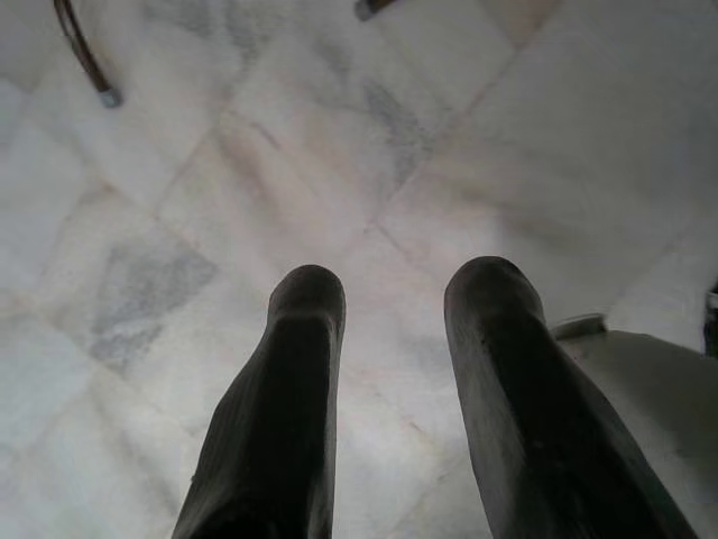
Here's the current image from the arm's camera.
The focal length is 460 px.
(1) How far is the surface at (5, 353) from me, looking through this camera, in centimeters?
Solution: About 72.5 cm.
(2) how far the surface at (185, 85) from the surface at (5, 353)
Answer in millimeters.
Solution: About 513 mm.
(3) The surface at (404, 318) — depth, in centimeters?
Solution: About 62.7 cm.
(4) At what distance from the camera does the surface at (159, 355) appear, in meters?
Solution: About 0.685 m.
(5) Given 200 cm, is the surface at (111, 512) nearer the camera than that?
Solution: Yes.
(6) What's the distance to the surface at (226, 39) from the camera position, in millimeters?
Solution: About 629 mm.
